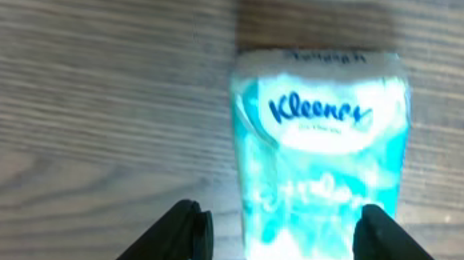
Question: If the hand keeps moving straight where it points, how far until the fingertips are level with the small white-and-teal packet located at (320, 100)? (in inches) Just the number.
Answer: 1.4

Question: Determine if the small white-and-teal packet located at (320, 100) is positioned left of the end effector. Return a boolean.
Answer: false

